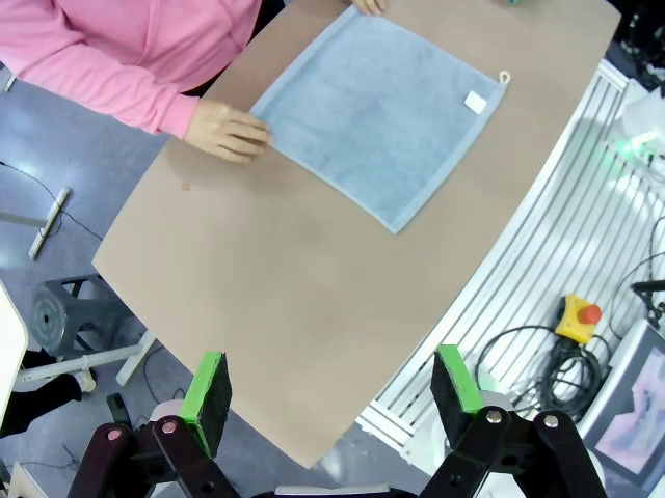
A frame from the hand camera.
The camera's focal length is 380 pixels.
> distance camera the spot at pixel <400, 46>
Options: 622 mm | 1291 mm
622 mm
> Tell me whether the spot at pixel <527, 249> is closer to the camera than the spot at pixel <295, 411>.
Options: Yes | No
No
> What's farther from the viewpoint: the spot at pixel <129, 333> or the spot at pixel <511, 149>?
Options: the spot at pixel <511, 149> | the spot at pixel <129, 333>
the spot at pixel <129, 333>
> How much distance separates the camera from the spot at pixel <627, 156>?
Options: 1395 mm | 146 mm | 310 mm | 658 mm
658 mm
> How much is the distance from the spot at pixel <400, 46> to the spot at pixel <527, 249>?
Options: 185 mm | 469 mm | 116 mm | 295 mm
469 mm
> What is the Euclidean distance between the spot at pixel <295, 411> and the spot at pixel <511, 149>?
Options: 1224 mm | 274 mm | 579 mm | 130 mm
579 mm
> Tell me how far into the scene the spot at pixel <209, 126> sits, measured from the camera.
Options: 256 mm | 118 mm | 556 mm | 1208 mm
556 mm
